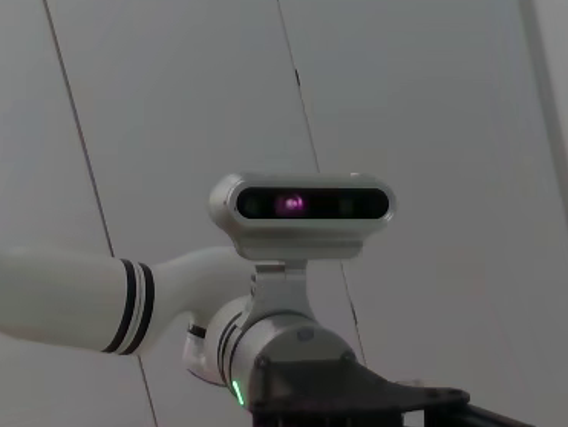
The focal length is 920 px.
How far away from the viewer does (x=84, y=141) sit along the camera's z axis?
1.492 metres

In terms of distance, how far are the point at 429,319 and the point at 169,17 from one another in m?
0.638

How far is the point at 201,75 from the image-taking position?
146.1 cm

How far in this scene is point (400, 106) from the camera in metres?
1.457

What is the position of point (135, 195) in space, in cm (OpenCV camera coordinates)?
(-24.0, -3.0, 150.0)

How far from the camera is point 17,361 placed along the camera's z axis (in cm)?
155.4

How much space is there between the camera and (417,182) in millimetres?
1476

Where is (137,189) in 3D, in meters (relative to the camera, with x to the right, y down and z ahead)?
(-0.237, -0.040, 1.498)

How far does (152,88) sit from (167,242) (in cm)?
25.1

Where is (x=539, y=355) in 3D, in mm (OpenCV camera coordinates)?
(413, 230, 1508)

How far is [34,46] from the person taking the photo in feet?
4.789

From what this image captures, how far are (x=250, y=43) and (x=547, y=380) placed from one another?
0.723 m

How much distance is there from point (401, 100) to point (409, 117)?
2.9 cm

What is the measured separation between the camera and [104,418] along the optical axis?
1.562 meters

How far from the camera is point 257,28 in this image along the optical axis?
144.5cm

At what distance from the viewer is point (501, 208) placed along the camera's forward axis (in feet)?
4.845

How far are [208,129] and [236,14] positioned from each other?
0.611ft

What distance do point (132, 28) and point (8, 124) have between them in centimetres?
25.2
